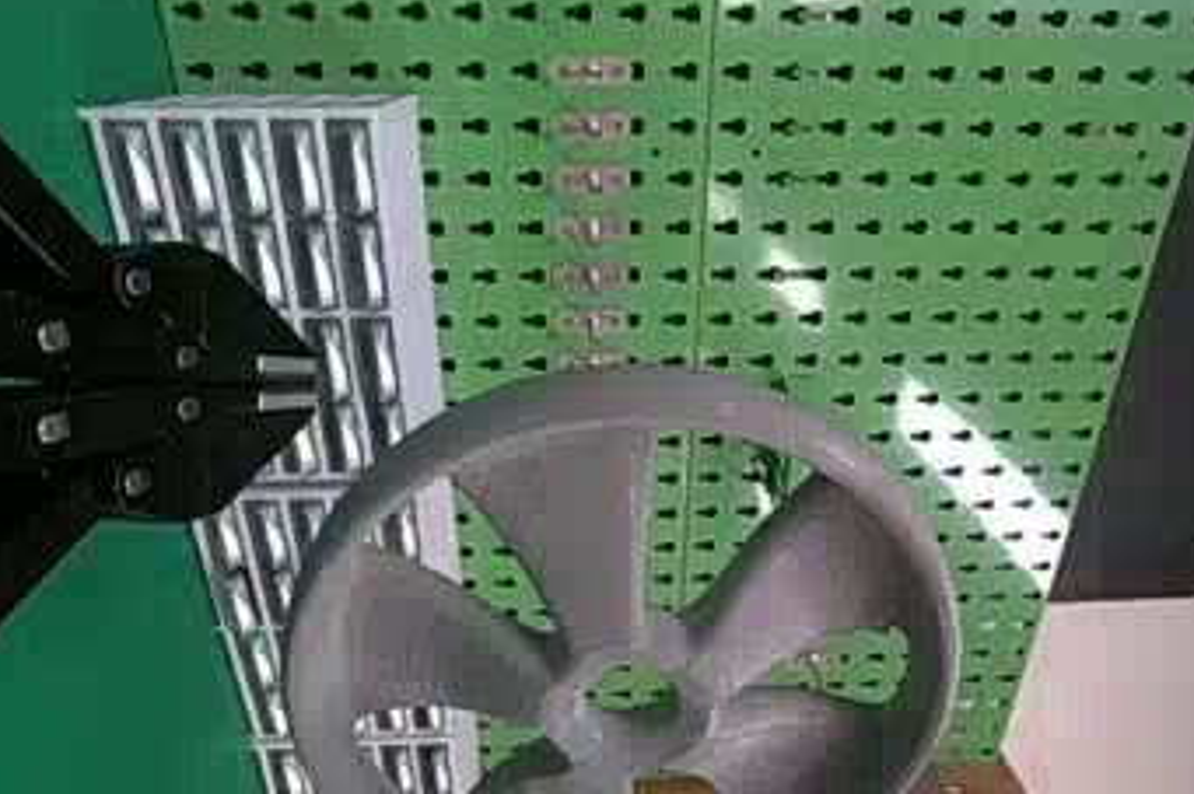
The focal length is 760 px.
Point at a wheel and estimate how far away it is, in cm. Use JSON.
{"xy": [540, 449], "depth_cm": 29.2}
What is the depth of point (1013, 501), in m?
0.934
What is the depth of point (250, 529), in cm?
70.9
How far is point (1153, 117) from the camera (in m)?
0.743
